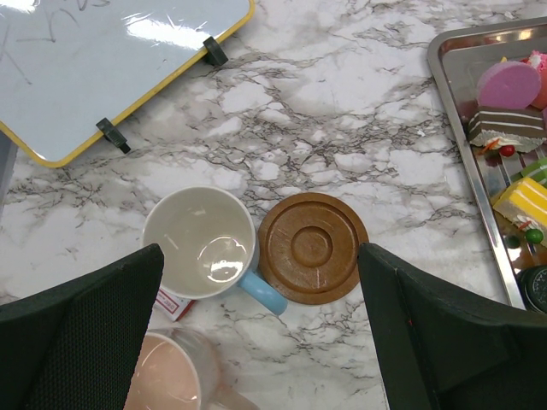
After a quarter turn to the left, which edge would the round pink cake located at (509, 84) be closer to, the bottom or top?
top

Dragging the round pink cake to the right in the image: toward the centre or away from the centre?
away from the centre

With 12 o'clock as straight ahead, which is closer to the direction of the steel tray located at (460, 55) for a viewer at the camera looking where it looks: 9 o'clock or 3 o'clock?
3 o'clock

